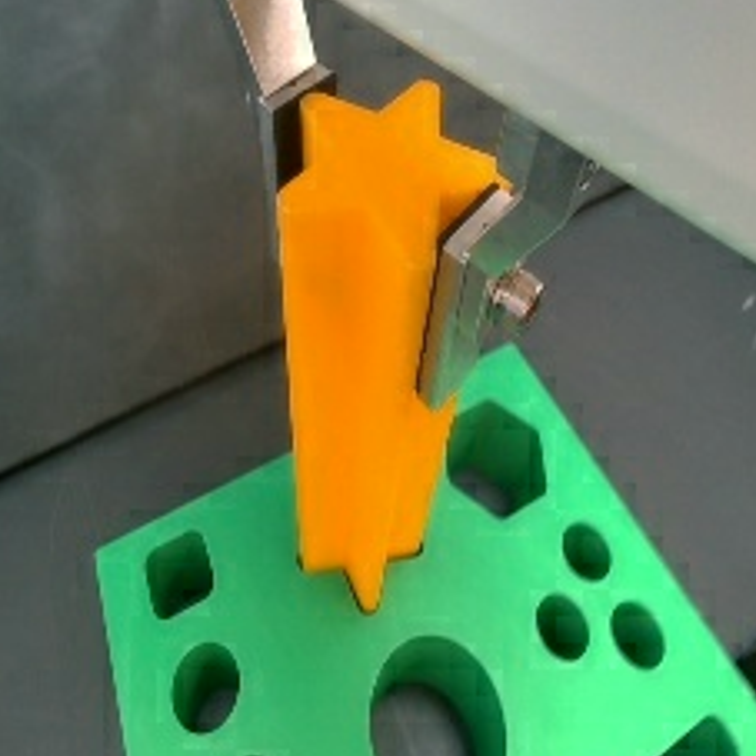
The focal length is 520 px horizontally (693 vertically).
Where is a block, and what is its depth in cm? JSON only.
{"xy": [587, 687], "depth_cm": 20.7}
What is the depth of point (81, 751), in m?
0.24
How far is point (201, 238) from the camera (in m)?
0.32
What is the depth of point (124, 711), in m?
0.20
